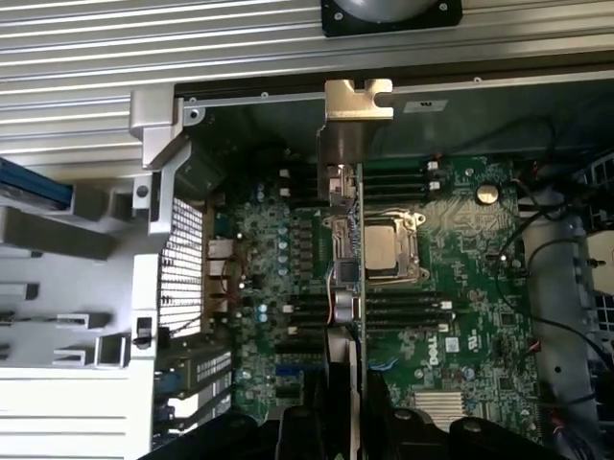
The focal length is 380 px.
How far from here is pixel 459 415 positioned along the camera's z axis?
34.0cm

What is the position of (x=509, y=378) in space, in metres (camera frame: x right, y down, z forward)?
(0.185, 0.131, 0.340)

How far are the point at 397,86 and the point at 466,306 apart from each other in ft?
0.73

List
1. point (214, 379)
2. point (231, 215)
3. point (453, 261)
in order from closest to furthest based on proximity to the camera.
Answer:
point (214, 379) → point (453, 261) → point (231, 215)

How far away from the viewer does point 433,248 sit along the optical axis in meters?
0.37

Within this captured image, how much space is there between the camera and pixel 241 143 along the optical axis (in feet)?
1.11

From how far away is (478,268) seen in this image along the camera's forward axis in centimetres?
36.4

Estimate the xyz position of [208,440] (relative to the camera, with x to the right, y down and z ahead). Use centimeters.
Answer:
(-2.3, 4.9, 9.0)

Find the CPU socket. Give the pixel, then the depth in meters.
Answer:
(389, 249), 0.369 meters

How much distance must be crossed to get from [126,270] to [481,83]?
1.259 feet

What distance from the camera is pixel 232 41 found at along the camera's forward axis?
0.46 m

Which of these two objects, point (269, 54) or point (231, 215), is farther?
point (269, 54)

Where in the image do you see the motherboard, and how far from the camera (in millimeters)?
(451, 298), 361 millimeters

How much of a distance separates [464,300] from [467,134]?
155 mm

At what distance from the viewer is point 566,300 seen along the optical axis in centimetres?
36.4

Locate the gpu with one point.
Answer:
(348, 272)

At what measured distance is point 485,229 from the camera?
1.211 feet

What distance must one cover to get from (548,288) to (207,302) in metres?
0.33

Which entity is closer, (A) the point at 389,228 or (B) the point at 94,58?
(A) the point at 389,228

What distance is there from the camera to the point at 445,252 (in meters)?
0.37
